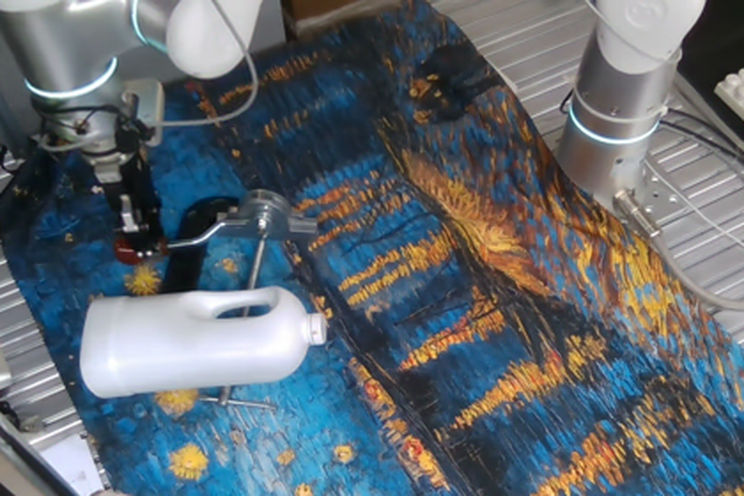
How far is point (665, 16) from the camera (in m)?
0.916
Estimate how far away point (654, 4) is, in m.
0.908
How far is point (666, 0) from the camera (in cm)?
89.9
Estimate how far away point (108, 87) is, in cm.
91.0
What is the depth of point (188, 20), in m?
0.804
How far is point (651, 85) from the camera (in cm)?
101.8
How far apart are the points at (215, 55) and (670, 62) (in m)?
0.540
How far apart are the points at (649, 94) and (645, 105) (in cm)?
1.8
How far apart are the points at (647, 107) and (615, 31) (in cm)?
13.3
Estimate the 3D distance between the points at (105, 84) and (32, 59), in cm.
8.2
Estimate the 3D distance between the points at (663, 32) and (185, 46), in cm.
53.0
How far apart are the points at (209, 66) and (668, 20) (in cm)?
50.8
